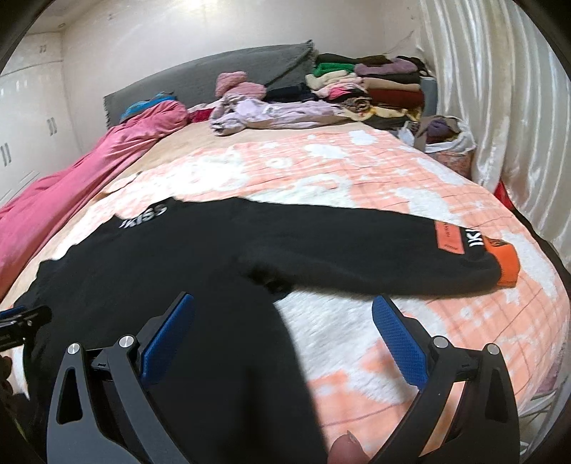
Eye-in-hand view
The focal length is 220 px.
[request] What's the front-to-back distance from the spot at [448, 302] to the bed at [375, 171], relative to the camera?
[reply] 22.7cm
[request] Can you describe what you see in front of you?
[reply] A black long-sleeved garment is spread out on a bed with a pink and white patterned sheet, with piles of clothes at the far end, a pink cloth to the left, a pale curtain to the right and black and blue grippers in the foreground.
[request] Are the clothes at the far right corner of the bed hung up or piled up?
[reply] They are piled up in a stack.
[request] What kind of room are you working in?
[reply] You are in a bedroom.
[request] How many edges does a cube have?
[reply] A cube has twelve edges.
[request] Is the camera more than 30cm away from the spot at [224, 328]? Reply YES or NO.
[reply] NO
